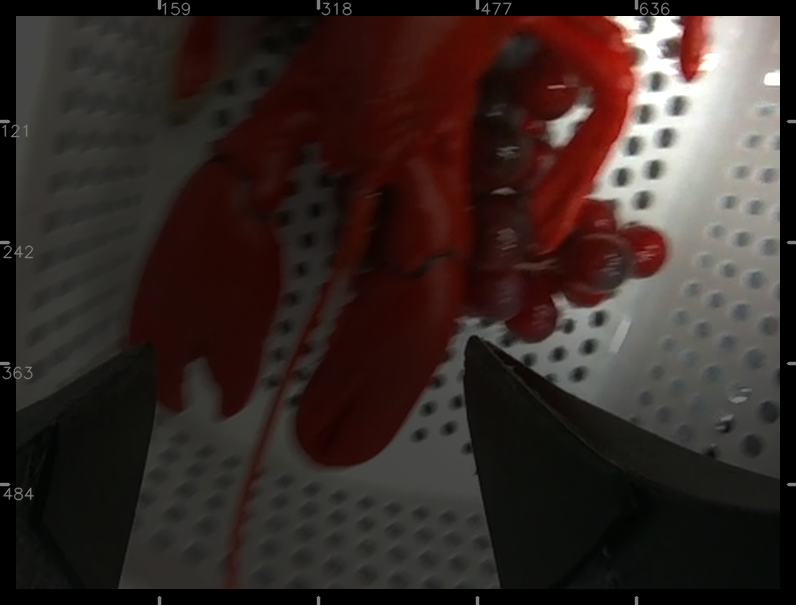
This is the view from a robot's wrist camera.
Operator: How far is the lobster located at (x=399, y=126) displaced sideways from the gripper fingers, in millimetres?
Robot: 22 right
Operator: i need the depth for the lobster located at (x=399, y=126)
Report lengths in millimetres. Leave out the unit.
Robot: 159
